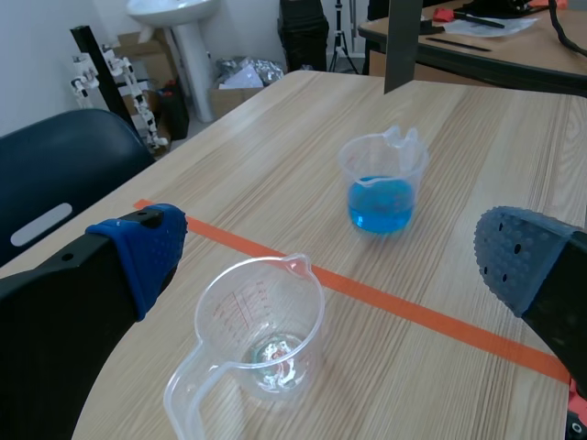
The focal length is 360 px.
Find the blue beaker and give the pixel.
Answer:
[381,183]

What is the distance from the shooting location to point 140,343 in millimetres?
345

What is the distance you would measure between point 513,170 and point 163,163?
1.730ft

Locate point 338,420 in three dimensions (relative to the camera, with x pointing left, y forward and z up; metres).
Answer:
(-0.032, 0.273, -0.148)

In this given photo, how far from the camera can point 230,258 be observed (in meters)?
0.417

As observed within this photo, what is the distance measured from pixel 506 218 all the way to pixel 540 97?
0.679m

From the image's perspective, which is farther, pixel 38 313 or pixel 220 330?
pixel 220 330

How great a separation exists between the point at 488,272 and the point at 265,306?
0.233m

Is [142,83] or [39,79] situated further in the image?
[142,83]

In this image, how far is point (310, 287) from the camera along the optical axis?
0.901 ft

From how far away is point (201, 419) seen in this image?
0.285 meters

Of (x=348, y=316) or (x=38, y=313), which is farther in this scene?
(x=348, y=316)

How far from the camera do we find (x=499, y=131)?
0.554 meters

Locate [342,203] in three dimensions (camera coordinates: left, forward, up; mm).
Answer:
(-59, 469, 30)

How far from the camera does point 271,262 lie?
11.26 inches

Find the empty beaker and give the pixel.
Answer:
(261, 331)

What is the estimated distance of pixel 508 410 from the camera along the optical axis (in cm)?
26.4

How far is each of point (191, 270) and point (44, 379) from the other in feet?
1.172

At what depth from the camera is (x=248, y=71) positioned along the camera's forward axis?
2.294 meters
